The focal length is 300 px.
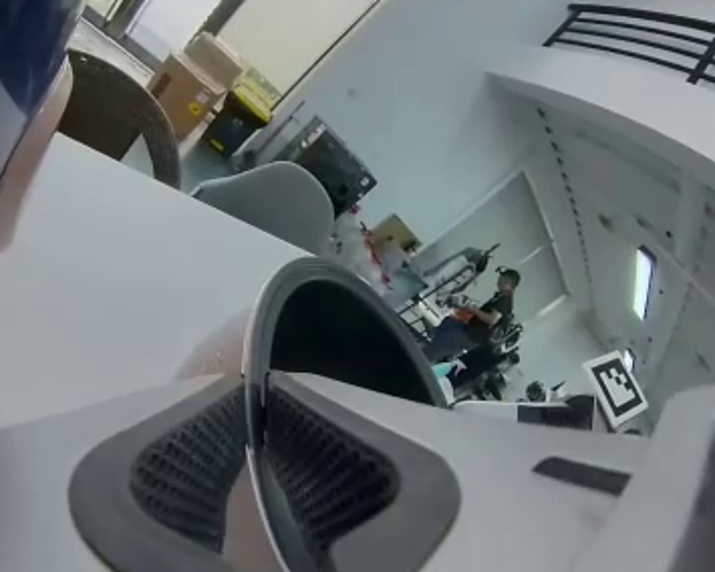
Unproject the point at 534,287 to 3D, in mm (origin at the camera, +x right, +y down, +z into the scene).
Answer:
(3384, 109, 5944)

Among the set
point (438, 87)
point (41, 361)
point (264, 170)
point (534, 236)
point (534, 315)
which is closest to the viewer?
point (41, 361)

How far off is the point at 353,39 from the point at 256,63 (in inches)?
42.61

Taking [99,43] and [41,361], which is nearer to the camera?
[41,361]

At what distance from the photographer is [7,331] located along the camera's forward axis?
12.6cm

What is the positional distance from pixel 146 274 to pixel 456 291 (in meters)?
4.762

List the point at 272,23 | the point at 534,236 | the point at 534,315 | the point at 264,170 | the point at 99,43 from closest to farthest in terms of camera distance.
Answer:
1. the point at 264,170
2. the point at 99,43
3. the point at 272,23
4. the point at 534,236
5. the point at 534,315

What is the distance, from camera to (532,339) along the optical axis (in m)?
5.395

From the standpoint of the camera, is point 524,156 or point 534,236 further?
point 534,236

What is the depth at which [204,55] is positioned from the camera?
1949mm

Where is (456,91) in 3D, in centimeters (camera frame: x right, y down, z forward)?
(125.4, -212.0, 318.0)

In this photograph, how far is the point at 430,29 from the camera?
2.645 m

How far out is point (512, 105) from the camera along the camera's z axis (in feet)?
11.319

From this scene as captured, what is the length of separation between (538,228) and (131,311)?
5752 mm

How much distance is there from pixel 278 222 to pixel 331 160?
1.688m

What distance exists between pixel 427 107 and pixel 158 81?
285.3cm

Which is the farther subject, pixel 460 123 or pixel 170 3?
pixel 460 123

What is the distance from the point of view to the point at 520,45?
2.940m

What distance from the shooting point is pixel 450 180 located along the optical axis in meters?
3.960

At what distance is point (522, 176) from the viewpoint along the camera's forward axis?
4.200 meters

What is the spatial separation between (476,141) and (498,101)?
560 millimetres

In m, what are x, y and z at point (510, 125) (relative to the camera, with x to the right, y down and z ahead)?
(2.062, -1.902, 3.635)

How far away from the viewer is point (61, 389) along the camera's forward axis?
0.488 ft
